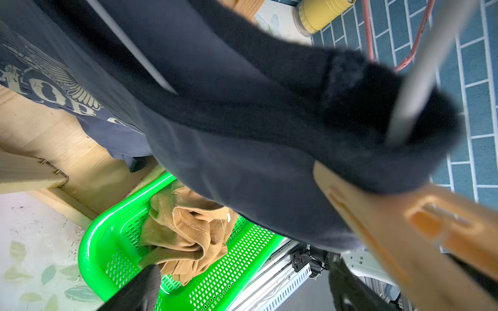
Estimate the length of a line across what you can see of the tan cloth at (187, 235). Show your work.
True size ≈ 17.3 cm
Edge pixels: (147, 219), (227, 252)
Apparent size = √((227 - 147)² + (252 - 219)²) = 87 px
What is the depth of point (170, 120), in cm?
8.0
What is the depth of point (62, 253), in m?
0.290
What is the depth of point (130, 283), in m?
0.074
